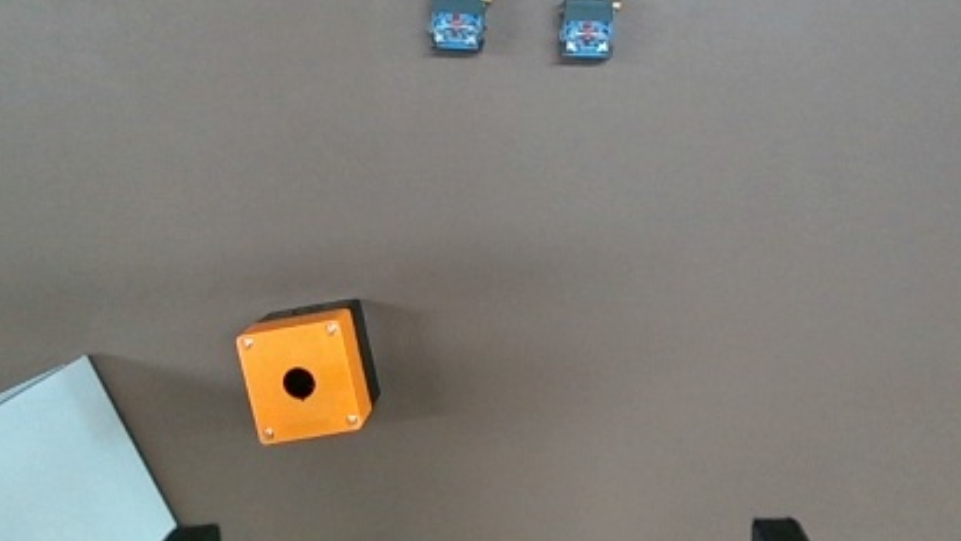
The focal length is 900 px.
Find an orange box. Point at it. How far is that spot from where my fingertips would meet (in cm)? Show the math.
Where the fingertips would meet: at (489, 537), depth ~ 16.4 cm
Orange box: at (307, 358), depth ~ 60.0 cm
Forward = object depth - fingertip depth = 60.0 - 16.4 = 43.6 cm
Right of the fingertips ~ -15.0 cm
Down from the fingertips ~ 3.9 cm
Total distance = sqrt(forward**2 + right**2 + down**2) = sqrt(43.6**2 + (-15.0)**2 + 3.9**2) = 46.3 cm
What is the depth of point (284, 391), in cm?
60.4
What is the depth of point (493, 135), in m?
0.638
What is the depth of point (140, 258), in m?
0.658
